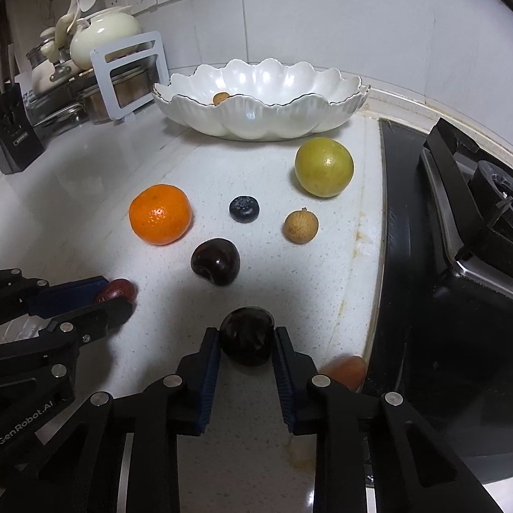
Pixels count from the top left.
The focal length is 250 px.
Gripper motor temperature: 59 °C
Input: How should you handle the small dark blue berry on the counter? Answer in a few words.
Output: Gently, with a light grip.
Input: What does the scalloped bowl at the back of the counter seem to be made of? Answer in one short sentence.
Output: It seems to be made of glazed ceramic.
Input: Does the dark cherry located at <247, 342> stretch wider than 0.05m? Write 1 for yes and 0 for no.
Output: 0
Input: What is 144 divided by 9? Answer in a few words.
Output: It is 16.
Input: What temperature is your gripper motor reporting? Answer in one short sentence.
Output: My gripper motor is reporting 59 °C.
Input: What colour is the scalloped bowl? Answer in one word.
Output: White
